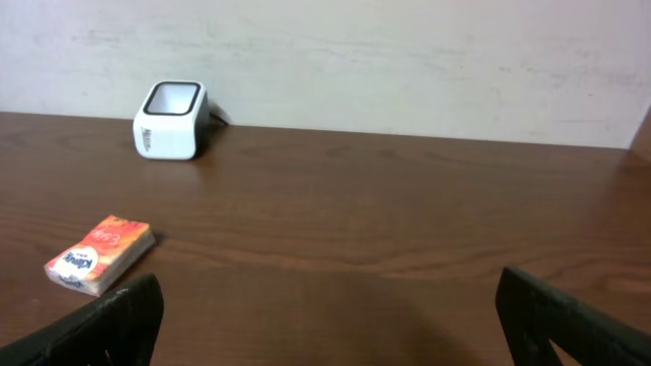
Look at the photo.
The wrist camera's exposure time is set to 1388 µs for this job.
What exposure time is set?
1388 µs

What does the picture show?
A brown wood-grain surface with a small orange and white box and a white device with a dark-rimmed top, in front of a pale wall, with dark gripper fingers at the bottom edges.

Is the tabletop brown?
Yes, the tabletop is brown.

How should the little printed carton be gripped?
Gently by its sides, without crushing it.

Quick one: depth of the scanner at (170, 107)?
49.8cm

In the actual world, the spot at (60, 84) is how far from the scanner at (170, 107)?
26.8cm

